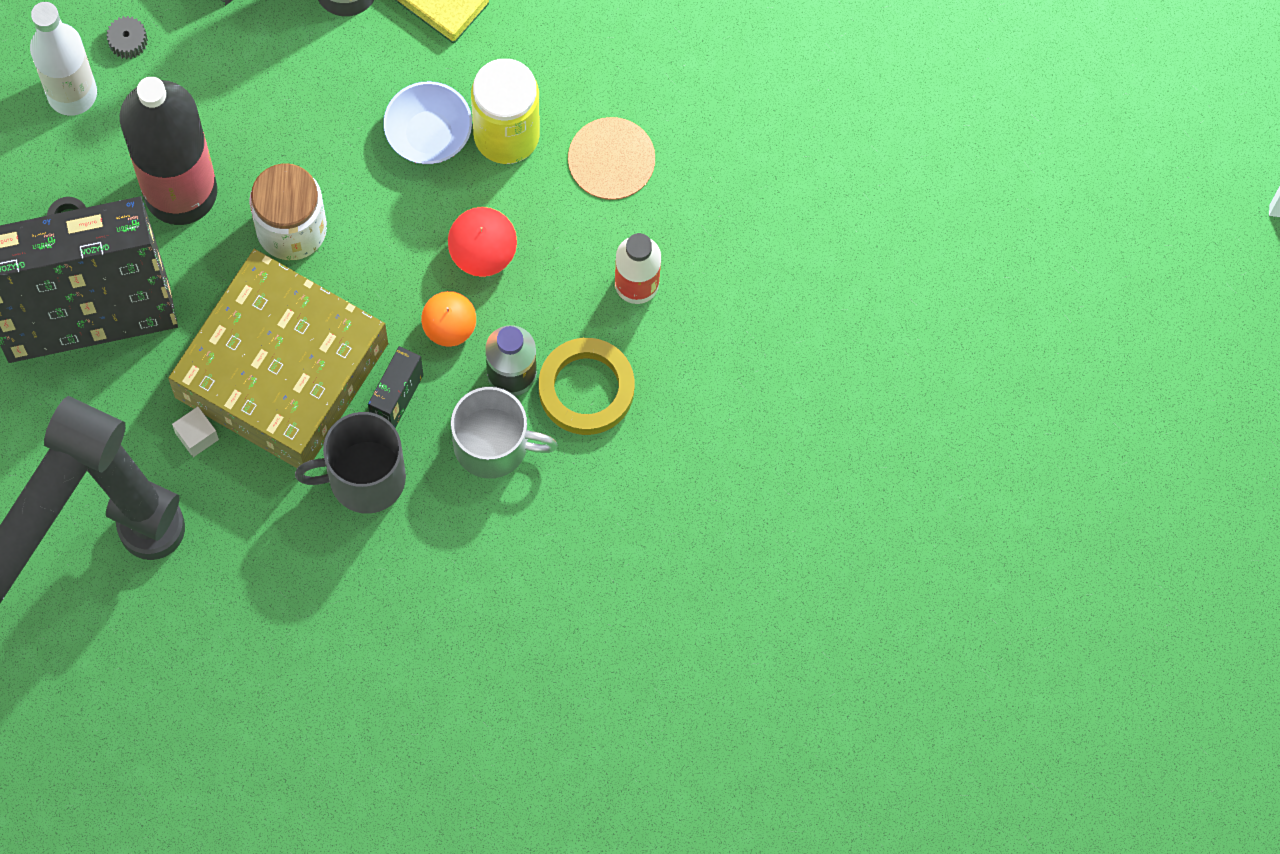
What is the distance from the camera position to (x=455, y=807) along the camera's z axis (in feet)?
13.031

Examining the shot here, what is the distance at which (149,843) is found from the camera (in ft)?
12.969

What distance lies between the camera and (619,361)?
4.106m

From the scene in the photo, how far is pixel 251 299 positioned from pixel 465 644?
46.8 centimetres

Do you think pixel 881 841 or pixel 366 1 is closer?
pixel 881 841

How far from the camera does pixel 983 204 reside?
4.198 meters

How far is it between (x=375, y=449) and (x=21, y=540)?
22.52 inches

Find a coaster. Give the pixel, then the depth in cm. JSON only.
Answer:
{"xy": [611, 158], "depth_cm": 420.1}

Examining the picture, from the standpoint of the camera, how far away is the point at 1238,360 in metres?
4.147

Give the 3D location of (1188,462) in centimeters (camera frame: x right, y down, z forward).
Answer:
(63.9, 4.1, 410.9)

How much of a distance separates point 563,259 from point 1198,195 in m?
0.762

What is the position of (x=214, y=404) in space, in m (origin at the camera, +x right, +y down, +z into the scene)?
(-0.486, -0.026, 4.026)

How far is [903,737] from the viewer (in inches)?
157.71

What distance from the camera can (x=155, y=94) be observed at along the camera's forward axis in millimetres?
3884

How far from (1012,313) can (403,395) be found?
725mm

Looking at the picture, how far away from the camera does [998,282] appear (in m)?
4.169
